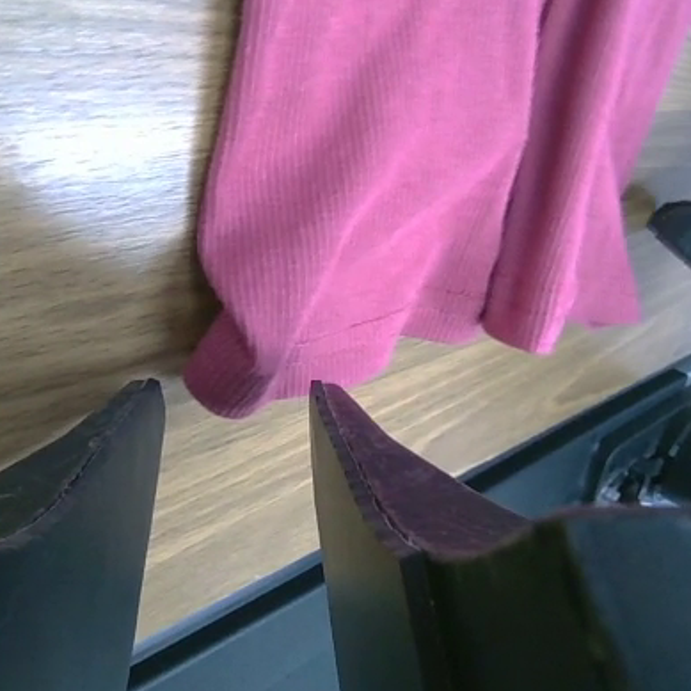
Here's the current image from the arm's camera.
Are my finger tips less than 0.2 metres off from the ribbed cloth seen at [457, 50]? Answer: yes
